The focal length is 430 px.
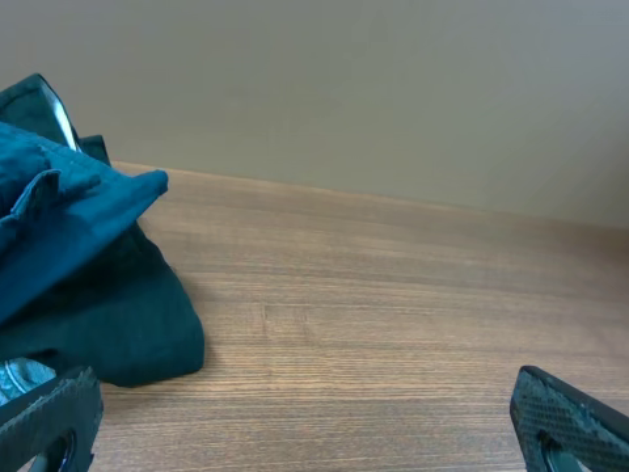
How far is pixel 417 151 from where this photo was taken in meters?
0.64

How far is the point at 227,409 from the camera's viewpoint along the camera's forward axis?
283 millimetres

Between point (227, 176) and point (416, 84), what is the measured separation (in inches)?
11.41

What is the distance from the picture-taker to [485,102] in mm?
615

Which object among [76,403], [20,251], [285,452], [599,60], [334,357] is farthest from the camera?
[599,60]

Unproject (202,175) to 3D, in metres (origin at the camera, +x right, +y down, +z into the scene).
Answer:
(-0.155, -0.084, 0.585)

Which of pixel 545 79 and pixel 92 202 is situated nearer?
pixel 92 202

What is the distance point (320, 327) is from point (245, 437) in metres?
0.13

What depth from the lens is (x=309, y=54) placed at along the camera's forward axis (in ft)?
1.76

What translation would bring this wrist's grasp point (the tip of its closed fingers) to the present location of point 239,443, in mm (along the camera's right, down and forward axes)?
(-45, 96, 169)

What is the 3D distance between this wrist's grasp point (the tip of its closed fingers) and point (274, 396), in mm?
222

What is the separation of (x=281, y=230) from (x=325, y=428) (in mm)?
262

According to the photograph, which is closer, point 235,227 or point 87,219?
point 87,219

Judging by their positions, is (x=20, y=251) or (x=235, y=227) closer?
(x=20, y=251)

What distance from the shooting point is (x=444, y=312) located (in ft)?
1.44

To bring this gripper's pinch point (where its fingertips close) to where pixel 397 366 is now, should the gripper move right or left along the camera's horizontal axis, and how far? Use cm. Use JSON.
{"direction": "right", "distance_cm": 7.1}

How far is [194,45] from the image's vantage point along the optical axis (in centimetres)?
50.7

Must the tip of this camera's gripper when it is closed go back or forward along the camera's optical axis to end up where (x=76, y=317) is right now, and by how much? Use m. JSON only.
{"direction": "forward", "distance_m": 0.155}

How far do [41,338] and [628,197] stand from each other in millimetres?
903

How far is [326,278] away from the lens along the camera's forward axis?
1.447 feet

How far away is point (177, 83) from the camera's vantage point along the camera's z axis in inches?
20.75

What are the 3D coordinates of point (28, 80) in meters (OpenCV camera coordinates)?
(-0.257, -0.140, 0.376)

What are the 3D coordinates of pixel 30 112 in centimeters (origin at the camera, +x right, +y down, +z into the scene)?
(-25.0, -10.9, 36.9)

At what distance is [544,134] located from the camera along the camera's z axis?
26.03 inches

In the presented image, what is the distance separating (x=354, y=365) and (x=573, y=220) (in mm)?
628

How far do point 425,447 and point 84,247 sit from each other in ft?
0.86

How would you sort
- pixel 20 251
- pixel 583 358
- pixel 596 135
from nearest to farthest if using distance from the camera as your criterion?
1. pixel 20 251
2. pixel 583 358
3. pixel 596 135
